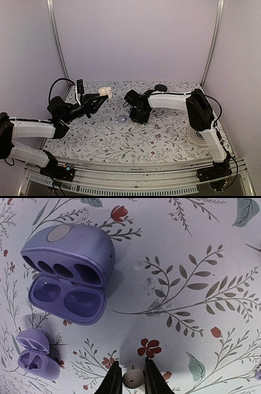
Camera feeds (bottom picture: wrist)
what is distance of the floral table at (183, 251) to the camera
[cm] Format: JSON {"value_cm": 7.6}
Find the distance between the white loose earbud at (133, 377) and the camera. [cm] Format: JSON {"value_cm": 8.6}
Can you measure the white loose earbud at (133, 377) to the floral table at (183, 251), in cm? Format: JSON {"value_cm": 9.0}
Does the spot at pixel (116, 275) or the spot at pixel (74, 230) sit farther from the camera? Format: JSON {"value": "spot at pixel (116, 275)"}
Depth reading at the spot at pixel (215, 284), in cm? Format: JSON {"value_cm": 7.5}
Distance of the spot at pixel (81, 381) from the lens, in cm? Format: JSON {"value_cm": 11.4}
